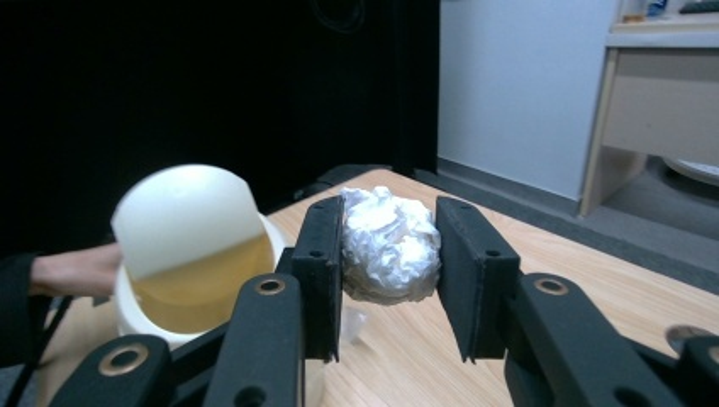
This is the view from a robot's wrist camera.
Q1. Distance of the surface at x=326, y=38 from the lens?
A1. 136.6 cm

Q2. Quick one: depth of the wad at pixel x=390, y=245?
A2. 9.2 cm

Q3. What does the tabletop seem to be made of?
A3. The tabletop seems to be made of light wood or a wood-look laminate.

Q4. The surface at x=455, y=285: more than 5.7 cm from the lens or not?
A4. Yes

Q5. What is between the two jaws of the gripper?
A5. A crumpled white wad

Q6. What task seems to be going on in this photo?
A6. The gripper seems to be picking up a crumpled white wad, perhaps to drop it in the white bin a person is holding open.

